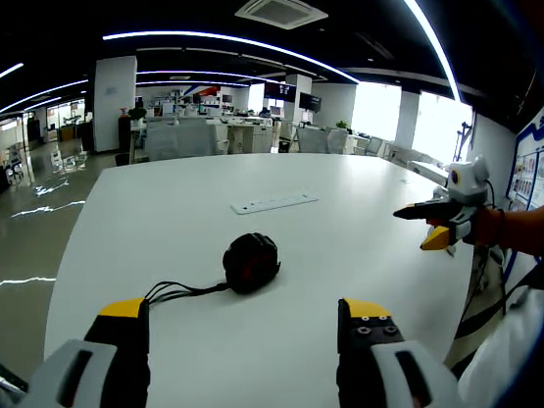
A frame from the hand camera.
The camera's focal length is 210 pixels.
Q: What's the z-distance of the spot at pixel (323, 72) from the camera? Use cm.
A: 601 cm.
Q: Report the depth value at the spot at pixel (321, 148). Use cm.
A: It's 183 cm away.
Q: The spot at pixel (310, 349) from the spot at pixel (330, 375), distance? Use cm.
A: Close to 5 cm.
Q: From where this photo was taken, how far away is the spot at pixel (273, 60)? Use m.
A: Around 5.21 m.
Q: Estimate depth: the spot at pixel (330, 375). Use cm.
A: The camera is 19 cm from the spot at pixel (330, 375).
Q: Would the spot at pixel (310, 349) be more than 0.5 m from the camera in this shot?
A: No.
